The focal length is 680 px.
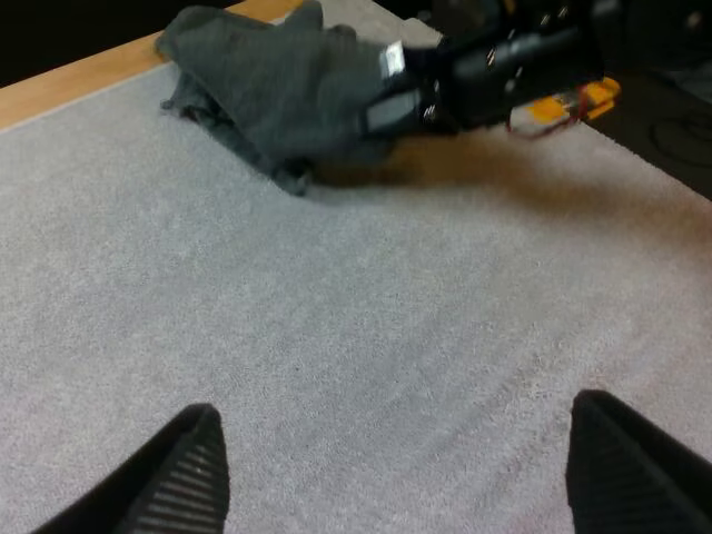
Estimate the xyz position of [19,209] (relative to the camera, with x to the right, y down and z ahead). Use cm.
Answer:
(-27.0, -5.4, 52.4)

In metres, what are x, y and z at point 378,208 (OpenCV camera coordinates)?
(0.006, -0.061, 0.578)

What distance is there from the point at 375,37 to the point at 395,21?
0.148ft

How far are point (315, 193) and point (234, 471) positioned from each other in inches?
9.98

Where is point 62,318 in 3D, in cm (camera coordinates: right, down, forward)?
(-21.2, 2.7, 46.9)

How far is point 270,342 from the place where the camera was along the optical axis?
0.480 m

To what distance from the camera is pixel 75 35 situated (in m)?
0.678

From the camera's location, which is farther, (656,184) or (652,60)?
(656,184)

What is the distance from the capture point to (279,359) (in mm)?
472

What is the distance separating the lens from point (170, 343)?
46.9cm

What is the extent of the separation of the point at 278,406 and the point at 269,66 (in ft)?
1.071

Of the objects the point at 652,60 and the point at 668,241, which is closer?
the point at 652,60

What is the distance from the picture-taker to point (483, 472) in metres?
0.439

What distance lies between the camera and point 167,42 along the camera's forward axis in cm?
66.4

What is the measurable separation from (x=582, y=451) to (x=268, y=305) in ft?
1.361

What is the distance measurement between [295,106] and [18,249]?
247 millimetres

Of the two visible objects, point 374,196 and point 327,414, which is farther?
point 374,196

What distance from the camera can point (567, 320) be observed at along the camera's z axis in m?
0.527

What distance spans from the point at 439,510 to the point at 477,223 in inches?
10.08

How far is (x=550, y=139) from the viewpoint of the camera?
0.671 metres

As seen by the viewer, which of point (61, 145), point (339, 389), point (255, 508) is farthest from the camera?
point (61, 145)

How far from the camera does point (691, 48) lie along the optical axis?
412 millimetres

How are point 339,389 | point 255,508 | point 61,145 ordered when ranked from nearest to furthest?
point 255,508 → point 339,389 → point 61,145
